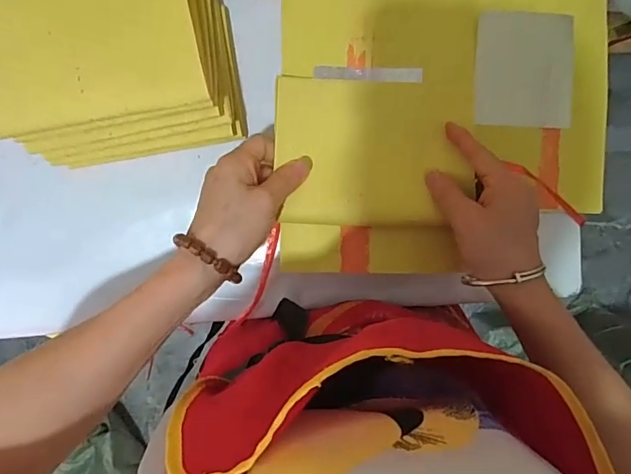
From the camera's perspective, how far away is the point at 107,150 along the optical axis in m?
0.388

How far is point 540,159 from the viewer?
0.405 meters

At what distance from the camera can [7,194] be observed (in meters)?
0.406

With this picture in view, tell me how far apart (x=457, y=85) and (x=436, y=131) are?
4.2 cm

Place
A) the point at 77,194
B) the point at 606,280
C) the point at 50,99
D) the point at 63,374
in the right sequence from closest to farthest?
the point at 63,374 → the point at 50,99 → the point at 77,194 → the point at 606,280

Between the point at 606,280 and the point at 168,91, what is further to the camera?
the point at 606,280

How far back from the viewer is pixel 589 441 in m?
0.194

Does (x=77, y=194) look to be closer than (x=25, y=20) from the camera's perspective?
No

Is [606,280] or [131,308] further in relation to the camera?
[606,280]

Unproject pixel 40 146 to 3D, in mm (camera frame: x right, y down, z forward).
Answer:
(-220, -73, 374)

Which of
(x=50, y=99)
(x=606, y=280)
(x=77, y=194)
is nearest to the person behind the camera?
(x=50, y=99)

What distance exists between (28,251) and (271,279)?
215 mm

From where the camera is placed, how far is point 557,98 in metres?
0.410

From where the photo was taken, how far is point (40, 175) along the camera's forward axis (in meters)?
0.406

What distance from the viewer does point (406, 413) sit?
202 millimetres

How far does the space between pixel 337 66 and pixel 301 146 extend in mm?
73

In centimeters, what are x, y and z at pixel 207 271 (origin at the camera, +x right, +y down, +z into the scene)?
(-6.9, 2.1, 29.9)

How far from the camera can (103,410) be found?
0.304 meters

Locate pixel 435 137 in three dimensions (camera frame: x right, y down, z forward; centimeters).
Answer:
(9.6, -7.9, 35.4)

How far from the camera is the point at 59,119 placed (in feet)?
1.065

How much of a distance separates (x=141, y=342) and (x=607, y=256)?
4.715 ft

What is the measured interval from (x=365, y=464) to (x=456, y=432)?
4.4 cm

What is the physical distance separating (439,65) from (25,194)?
369mm
